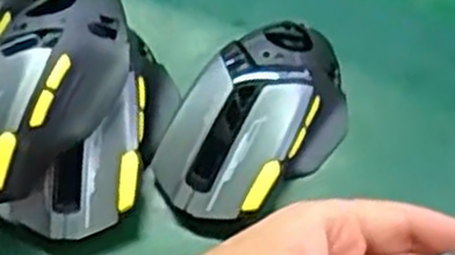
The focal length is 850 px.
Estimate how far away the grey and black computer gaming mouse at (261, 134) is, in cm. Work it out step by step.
Endpoints: (167, 205), (330, 42)
Actual size ~ 11.5 cm
Size in pixels = sqrt((330 - 167)**2 + (205 - 42)**2) = 231 px
Distance = focal length * actual size / size in pixels = 850 * 11.5 / 231 = 42.3 cm
